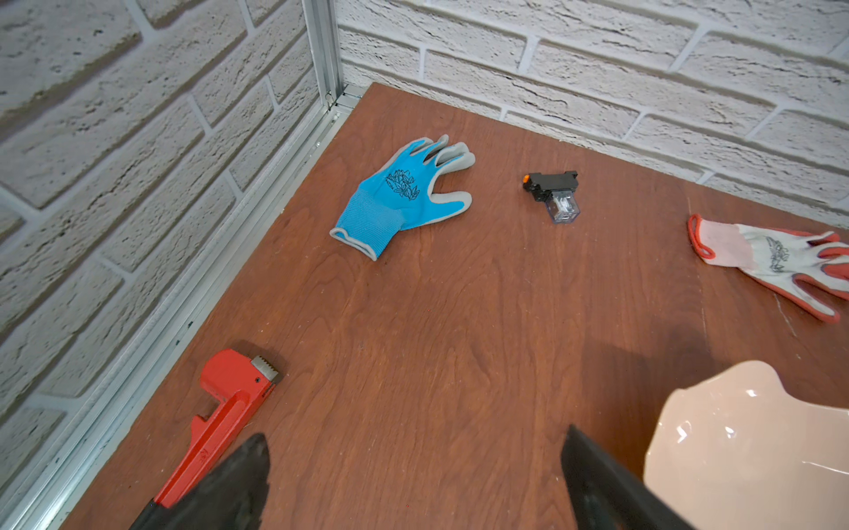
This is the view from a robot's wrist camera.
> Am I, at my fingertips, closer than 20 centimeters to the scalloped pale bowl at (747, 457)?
No.
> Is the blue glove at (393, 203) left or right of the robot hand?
Left.
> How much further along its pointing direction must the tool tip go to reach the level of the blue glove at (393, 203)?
30.8 centimeters.
